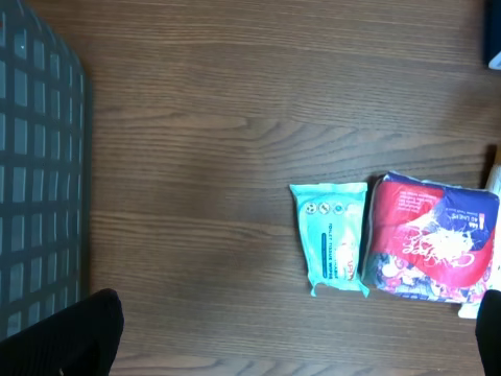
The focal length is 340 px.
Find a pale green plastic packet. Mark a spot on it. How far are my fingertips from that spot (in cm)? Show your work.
Where the fingertips would meet: pixel (290, 309), depth ≈ 9.5 cm
Pale green plastic packet: pixel (330, 203), depth ≈ 37.9 cm
Forward = object depth - fingertip depth = 37.9 - 9.5 = 28.4 cm
Right of the fingertips ≈ 4.2 cm
Down from the fingertips ≈ -1.8 cm
Distance = √(forward² + right² + down²) = √(28.4² + 4.2² + (-1.8)²) = 28.8 cm
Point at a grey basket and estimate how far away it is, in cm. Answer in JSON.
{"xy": [24, 87], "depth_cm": 25.4}
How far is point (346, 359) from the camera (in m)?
0.40
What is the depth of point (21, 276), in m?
0.25
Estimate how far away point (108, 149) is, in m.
0.39
